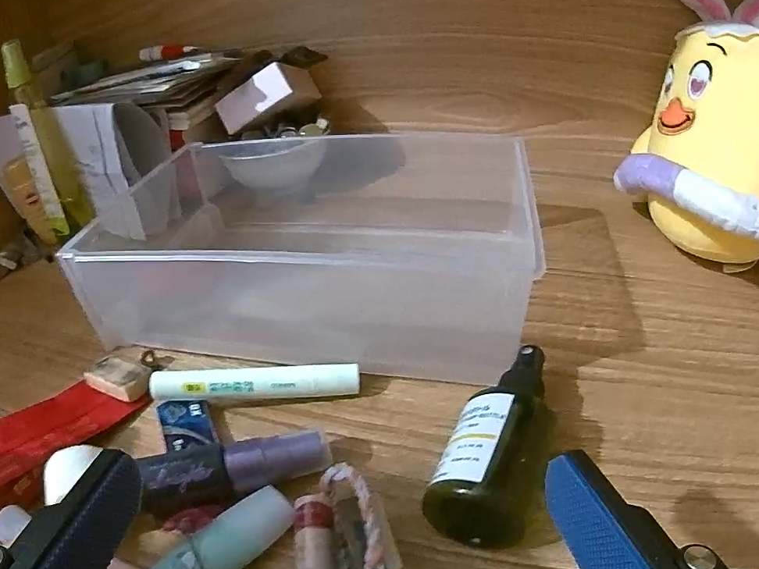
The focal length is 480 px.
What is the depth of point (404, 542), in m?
0.18
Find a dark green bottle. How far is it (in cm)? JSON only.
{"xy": [487, 459], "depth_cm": 15.7}
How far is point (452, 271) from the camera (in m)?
0.19
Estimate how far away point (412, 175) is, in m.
0.33
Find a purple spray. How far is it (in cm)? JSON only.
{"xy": [232, 467], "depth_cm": 19.1}
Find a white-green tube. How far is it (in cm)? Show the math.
Pixel: (255, 382)
Edge pixels: (148, 388), (360, 380)
Span in the image = √((360 − 148)² + (388 − 380)²) = 212 px
Real span ≈ 10.9 cm
Depth = focal length × real span ÷ span in the image = 480 × 10.9 ÷ 212 = 24.7 cm
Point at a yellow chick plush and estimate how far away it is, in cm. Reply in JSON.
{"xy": [733, 154], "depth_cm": 20.5}
